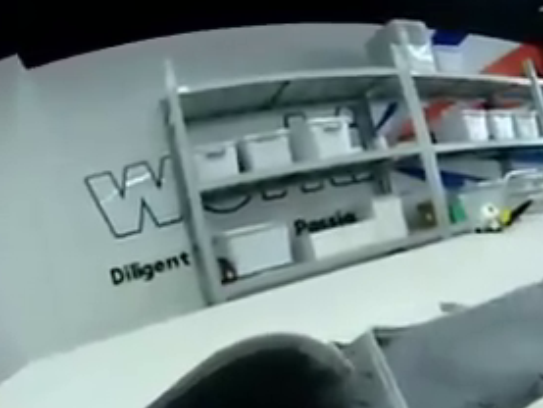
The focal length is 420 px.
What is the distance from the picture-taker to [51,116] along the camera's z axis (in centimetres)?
254.2

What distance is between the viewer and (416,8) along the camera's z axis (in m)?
3.304

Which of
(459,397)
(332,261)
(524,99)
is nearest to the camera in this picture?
(459,397)

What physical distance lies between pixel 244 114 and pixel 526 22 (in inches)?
128.25

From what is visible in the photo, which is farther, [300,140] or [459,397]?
[300,140]

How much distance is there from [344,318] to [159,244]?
2269mm

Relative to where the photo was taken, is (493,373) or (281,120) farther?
(281,120)

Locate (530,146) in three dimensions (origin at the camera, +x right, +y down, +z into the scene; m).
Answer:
(2.193, -0.609, 3.104)

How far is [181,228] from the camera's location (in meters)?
2.686

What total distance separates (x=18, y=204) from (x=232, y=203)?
1.438 meters

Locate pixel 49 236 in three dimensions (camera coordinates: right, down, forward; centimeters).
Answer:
(-141.8, 14.1, 240.4)

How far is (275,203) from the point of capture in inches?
113.74

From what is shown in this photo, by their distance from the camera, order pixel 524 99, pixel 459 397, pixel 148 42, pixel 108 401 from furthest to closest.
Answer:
pixel 524 99 → pixel 148 42 → pixel 108 401 → pixel 459 397

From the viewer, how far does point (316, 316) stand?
570 millimetres

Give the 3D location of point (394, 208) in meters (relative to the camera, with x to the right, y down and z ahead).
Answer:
(0.811, 0.017, 2.686)

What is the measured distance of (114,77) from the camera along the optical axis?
274.4 cm

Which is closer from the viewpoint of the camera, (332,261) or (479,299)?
(479,299)

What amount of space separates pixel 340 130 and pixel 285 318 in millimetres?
1995

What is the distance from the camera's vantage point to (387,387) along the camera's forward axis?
0.218m

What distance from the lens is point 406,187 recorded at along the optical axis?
3152mm

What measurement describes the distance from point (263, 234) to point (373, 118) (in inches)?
57.19

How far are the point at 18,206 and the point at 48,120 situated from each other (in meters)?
0.610

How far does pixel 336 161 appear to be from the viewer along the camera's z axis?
2.376 metres
